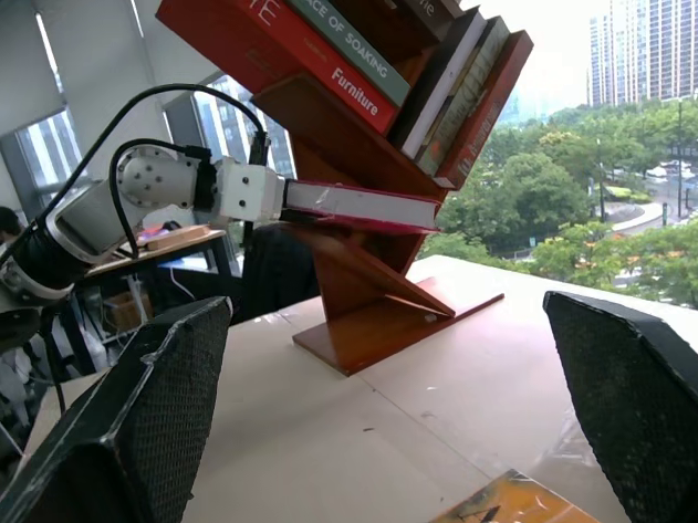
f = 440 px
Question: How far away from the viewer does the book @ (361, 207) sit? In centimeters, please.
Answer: I'd estimate 40.9 cm.

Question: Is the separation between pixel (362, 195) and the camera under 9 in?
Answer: no

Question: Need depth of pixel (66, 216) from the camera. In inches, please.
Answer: 14.4 in, roughly.

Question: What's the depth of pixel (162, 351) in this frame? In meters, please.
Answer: 0.070 m, roughly.

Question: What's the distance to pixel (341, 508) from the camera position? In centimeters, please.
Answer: That's 31.3 cm.

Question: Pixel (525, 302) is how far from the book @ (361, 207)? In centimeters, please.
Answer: Approximately 27.6 cm.

